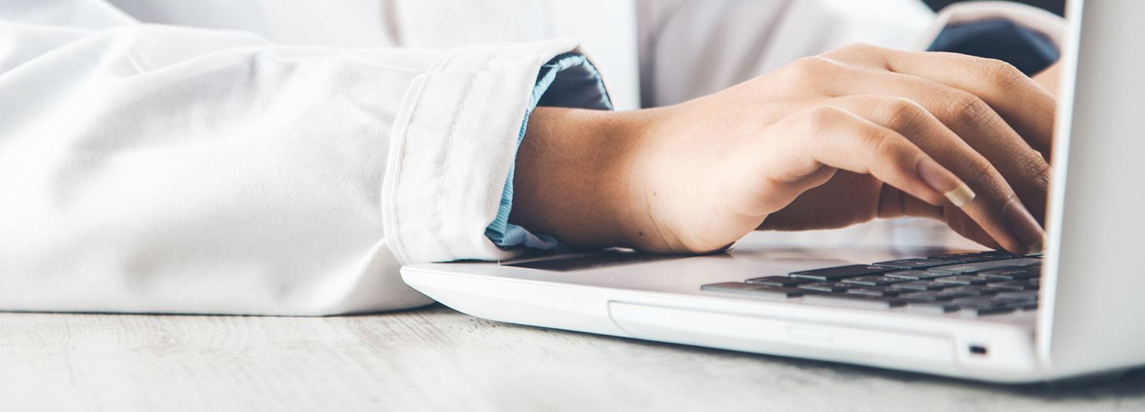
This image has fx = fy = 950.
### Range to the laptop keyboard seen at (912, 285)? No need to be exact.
29 centimetres.

